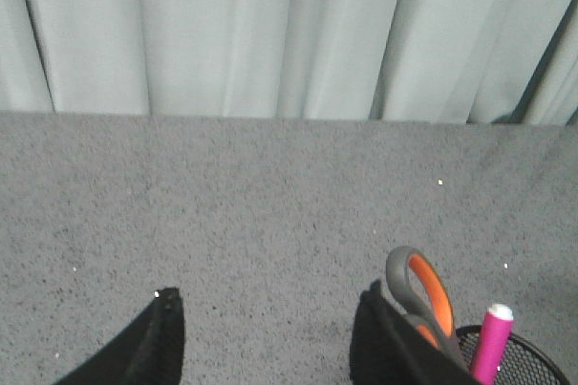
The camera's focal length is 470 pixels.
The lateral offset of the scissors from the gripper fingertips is 88 mm to the right.
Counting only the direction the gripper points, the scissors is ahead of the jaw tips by 113 mm.
